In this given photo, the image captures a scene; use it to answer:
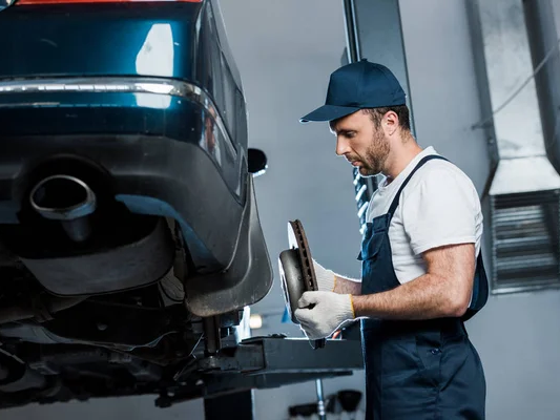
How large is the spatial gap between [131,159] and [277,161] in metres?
4.65

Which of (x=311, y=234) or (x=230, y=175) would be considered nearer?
(x=230, y=175)

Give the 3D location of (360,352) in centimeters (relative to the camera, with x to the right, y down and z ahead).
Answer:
(34, 60, 325)

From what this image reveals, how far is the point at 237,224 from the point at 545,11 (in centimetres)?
497

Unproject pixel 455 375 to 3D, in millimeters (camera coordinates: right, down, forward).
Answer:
(424, 399, 1851)

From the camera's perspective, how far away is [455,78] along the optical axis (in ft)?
19.6

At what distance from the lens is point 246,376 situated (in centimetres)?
360

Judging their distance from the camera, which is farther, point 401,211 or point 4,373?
point 4,373

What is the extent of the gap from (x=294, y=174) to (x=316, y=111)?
367 cm

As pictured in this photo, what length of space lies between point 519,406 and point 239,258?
4.55m

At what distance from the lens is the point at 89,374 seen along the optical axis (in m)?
3.06

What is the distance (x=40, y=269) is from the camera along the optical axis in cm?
135

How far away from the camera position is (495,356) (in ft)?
18.3

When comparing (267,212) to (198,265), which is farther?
(267,212)

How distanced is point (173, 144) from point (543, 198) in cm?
489

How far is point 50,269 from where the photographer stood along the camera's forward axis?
1348mm

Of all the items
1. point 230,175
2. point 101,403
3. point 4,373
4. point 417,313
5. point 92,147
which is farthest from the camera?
point 101,403

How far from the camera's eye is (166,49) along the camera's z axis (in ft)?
3.86

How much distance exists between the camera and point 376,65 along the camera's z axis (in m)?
2.14

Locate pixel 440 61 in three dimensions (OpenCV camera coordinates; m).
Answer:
(1.26, -1.17, 6.02)

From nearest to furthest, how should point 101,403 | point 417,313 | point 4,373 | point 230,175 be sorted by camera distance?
point 230,175
point 417,313
point 4,373
point 101,403

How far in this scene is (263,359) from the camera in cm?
285

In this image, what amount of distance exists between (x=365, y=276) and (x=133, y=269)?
806mm
